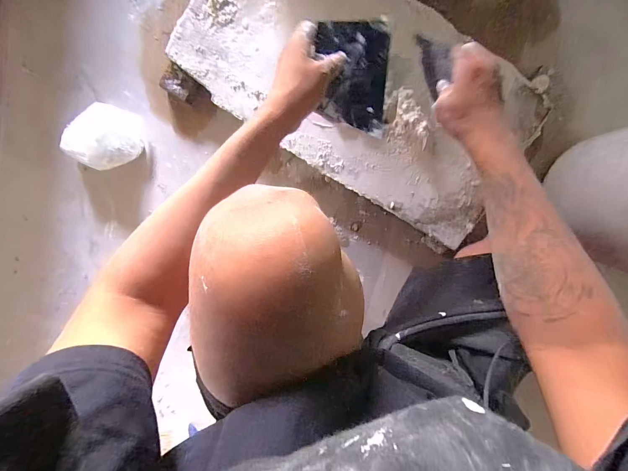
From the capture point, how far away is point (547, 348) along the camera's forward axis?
0.919ft

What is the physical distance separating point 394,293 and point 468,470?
22.76 inches

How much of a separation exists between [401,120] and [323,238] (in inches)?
16.12

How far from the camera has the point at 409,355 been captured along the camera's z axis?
14.73 inches

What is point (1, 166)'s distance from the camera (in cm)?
55.8

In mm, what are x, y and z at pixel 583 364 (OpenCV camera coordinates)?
(227, 109, 256)

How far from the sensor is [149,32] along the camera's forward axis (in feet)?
1.725

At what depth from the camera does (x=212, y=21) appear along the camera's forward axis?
0.491 m

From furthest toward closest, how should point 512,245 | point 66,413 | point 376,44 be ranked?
point 376,44
point 512,245
point 66,413

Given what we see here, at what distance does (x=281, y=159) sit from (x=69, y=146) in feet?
1.158

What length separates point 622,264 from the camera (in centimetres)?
41.8

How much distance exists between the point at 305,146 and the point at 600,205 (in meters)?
0.464

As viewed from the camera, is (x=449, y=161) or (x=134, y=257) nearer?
(x=134, y=257)

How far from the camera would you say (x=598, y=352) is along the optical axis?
25.4 cm

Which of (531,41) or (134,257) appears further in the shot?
(531,41)

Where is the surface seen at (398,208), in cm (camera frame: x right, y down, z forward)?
(15.5, -5.0, 55.5)

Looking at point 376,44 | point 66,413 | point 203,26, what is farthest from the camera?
point 203,26

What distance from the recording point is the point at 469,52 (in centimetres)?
34.6

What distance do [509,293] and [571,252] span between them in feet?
0.220

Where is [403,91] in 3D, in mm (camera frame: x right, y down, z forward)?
(149, -240, 504)

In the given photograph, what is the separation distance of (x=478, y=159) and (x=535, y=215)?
0.086 metres

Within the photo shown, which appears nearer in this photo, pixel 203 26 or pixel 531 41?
pixel 203 26

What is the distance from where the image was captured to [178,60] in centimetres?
50.1
